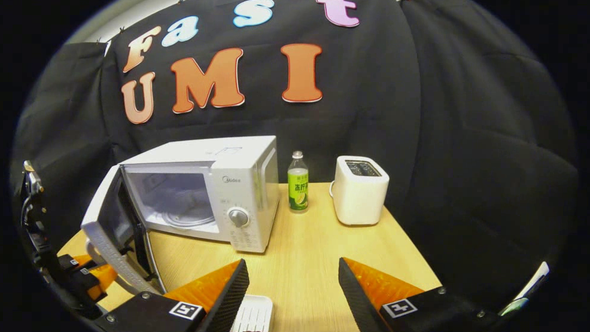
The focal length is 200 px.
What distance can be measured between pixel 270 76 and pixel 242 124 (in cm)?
25.5

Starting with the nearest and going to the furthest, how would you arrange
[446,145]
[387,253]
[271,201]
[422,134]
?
[387,253] → [271,201] → [446,145] → [422,134]

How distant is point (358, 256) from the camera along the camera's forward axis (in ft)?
1.23

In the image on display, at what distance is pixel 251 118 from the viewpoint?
76.1 centimetres

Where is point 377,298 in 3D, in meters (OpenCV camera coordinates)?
(0.048, 0.083, 0.074)

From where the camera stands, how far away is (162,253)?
0.37 meters

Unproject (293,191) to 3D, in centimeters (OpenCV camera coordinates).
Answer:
(-0.4, 8.6, 55.7)

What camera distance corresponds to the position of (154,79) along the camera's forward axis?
63.4 centimetres

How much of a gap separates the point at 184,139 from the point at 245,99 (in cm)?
35.2

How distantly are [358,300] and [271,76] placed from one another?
2.652 ft

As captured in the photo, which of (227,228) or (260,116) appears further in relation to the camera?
(260,116)

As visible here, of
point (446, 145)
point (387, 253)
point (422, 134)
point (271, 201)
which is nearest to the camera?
point (387, 253)

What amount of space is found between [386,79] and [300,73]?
370mm

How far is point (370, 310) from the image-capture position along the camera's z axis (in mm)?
64

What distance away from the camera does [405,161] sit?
30.74 inches

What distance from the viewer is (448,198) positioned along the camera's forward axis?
555mm

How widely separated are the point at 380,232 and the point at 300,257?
0.755ft

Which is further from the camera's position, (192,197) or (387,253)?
(192,197)

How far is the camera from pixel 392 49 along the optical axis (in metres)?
0.62

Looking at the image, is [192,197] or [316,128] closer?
[192,197]

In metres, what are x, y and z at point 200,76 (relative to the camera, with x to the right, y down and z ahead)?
(-0.406, -0.451, 0.677)

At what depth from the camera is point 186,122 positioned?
0.75m

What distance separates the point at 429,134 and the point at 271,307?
2.844ft
